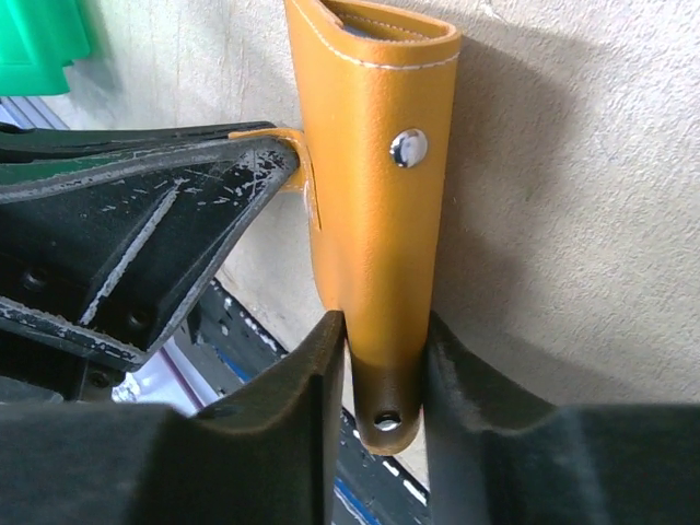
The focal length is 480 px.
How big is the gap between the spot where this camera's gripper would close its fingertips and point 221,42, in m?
0.114

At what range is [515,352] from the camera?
0.419 ft

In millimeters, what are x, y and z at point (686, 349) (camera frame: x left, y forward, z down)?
(-69, 91, 18)

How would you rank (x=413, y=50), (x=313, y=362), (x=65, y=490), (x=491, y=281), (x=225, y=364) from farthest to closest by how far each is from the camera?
(x=225, y=364) → (x=491, y=281) → (x=313, y=362) → (x=413, y=50) → (x=65, y=490)

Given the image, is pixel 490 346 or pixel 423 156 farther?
pixel 490 346

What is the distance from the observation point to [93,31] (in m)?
0.260

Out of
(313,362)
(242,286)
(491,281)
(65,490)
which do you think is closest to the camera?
(65,490)

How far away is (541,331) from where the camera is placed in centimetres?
11.8

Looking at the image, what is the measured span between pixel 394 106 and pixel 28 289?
0.394ft

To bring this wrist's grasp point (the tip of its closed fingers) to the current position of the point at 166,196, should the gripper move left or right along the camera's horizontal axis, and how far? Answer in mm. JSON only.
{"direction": "left", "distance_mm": 64}

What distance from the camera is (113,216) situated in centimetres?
14.3

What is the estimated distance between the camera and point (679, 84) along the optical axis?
74 millimetres

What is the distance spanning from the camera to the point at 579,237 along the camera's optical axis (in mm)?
99

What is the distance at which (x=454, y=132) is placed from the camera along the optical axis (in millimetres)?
113

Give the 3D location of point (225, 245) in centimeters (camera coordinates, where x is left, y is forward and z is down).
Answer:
(3.9, 15.5, -0.5)

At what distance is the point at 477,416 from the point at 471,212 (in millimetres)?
64

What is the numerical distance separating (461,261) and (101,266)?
108 millimetres

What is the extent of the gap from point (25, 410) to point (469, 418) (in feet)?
0.168

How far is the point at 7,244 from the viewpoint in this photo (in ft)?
0.457

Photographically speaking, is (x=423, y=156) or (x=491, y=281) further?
(x=491, y=281)

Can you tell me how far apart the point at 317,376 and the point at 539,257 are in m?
0.059

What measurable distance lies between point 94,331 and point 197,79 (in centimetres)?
10.8

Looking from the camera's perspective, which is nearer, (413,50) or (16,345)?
(413,50)

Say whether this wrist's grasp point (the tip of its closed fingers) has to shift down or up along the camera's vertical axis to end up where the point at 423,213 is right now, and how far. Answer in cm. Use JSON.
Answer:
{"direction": "up", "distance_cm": 2.7}

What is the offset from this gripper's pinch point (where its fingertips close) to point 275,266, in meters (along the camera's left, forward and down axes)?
(0.044, 0.070, -0.016)

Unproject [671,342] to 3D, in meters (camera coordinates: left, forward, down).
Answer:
(-0.067, 0.093, 0.017)

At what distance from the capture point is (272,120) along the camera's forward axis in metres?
0.170
